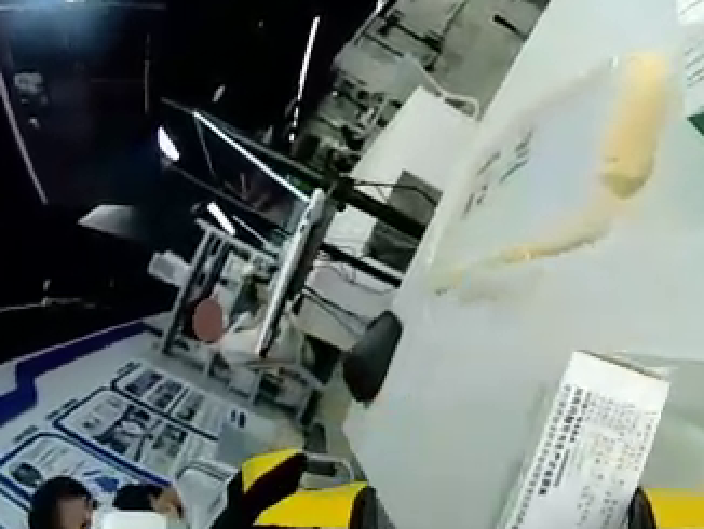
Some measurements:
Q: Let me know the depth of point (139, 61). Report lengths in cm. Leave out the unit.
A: 63.4
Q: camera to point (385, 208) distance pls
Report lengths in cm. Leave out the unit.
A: 90.4
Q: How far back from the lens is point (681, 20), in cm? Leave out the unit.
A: 14.0
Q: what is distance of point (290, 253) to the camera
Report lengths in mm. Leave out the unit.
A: 675
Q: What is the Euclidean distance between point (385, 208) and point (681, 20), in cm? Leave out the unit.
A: 76.7
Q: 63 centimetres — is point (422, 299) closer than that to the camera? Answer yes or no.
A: yes
